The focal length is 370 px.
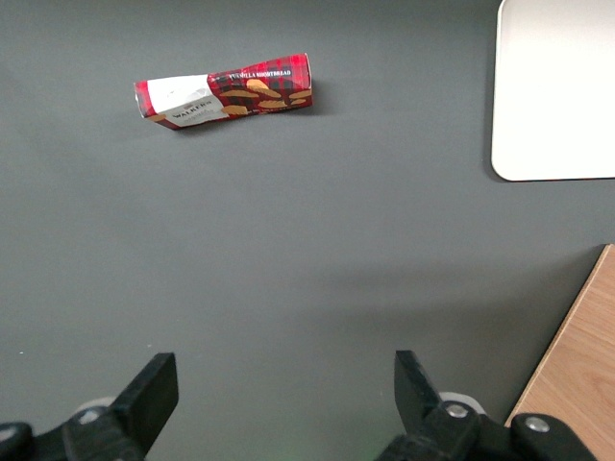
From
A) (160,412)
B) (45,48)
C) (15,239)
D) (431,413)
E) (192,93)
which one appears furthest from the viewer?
(15,239)

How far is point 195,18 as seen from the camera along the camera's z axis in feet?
1.695

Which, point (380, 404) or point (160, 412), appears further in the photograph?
point (380, 404)

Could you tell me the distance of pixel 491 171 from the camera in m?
0.557

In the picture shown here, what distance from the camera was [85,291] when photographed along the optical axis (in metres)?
0.582

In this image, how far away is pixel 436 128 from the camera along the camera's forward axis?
54.6 cm

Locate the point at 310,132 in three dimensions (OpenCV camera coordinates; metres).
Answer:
(0.001, -0.151, 0.545)

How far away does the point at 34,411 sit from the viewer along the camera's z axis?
616 mm

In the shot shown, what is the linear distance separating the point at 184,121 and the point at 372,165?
0.899 ft

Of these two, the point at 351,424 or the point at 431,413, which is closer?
the point at 431,413

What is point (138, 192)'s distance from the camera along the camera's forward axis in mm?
557

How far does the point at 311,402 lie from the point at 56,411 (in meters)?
0.425

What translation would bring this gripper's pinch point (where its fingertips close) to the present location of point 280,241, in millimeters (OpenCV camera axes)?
(-34, -43, 407)

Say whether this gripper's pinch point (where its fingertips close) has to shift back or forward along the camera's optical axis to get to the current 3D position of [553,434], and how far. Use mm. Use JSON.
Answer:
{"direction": "back", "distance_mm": 73}

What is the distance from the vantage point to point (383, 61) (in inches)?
20.88

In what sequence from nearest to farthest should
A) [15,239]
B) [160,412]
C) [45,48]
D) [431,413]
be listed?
[431,413] < [160,412] < [45,48] < [15,239]

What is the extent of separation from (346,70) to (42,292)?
1.890 feet

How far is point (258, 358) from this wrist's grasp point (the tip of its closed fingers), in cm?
46.8

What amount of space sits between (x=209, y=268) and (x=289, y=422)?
29.2cm

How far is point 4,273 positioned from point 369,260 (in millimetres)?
568

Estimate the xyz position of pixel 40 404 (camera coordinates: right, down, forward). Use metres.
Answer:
(-0.446, 0.280, 0.614)

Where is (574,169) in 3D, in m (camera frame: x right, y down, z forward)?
(0.395, -0.099, 0.554)

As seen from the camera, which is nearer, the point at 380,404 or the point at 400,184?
the point at 400,184

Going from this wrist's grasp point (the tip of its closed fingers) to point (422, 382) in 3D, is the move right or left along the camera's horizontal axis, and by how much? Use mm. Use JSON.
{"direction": "right", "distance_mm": 48}

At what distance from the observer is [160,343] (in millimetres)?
597

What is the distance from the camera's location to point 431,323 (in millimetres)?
595

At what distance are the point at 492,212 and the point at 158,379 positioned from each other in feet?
1.820
